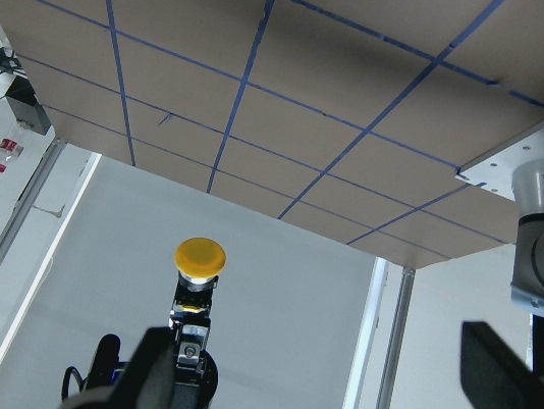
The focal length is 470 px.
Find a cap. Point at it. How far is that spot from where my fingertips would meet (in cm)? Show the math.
Where the fingertips would meet: pixel (314, 338), depth ≈ 16.0 cm
Cap: pixel (199, 255), depth ≈ 41.7 cm
Ahead = object depth − fingertip depth = 41.7 − 16.0 = 25.7 cm
Right of the fingertips ≈ -8.5 cm
Down from the fingertips ≈ 2.3 cm
Total distance = √(ahead² + right² + down²) = √(25.7² + (-8.5)² + 2.3²) = 27.2 cm
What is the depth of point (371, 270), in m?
2.551
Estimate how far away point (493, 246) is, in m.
1.189
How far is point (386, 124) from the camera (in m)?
0.827
